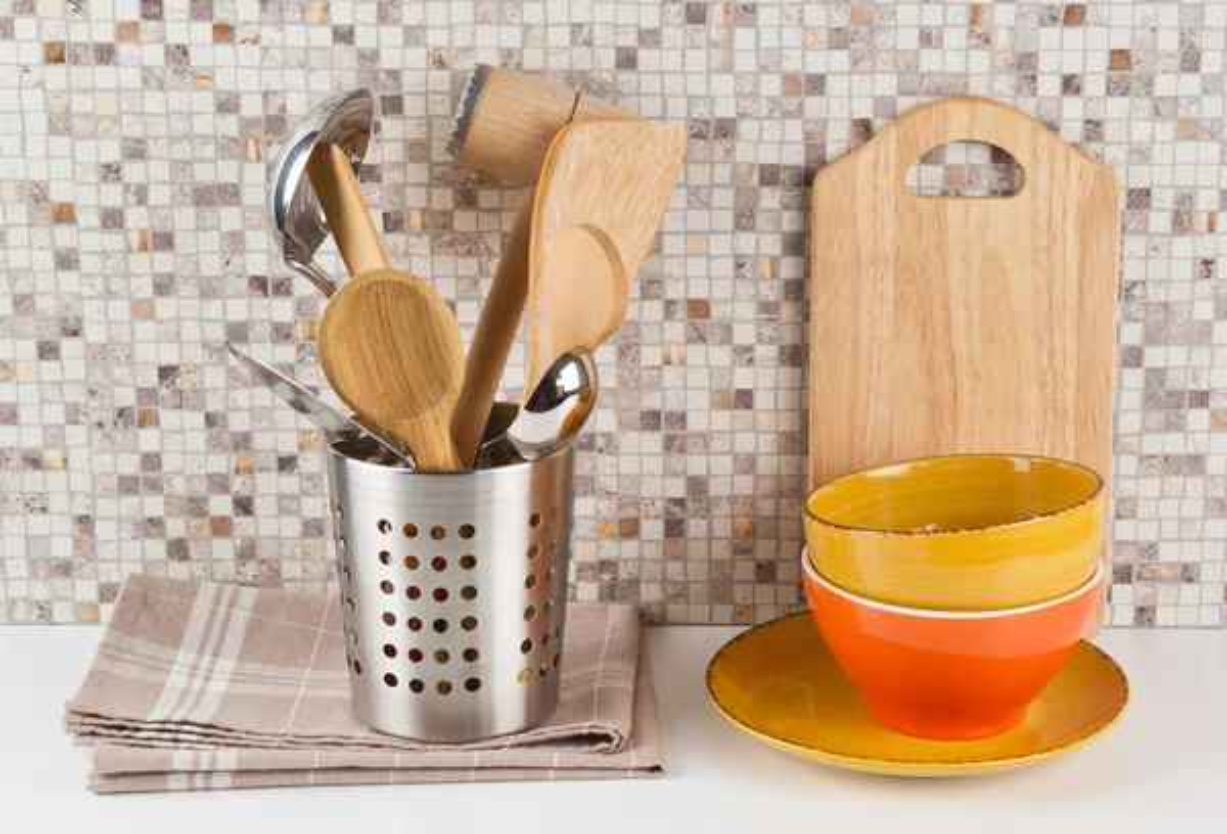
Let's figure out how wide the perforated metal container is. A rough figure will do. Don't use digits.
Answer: thirteen centimetres
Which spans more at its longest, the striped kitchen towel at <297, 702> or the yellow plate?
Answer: the striped kitchen towel
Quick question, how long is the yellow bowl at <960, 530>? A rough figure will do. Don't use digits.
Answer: fourteen centimetres
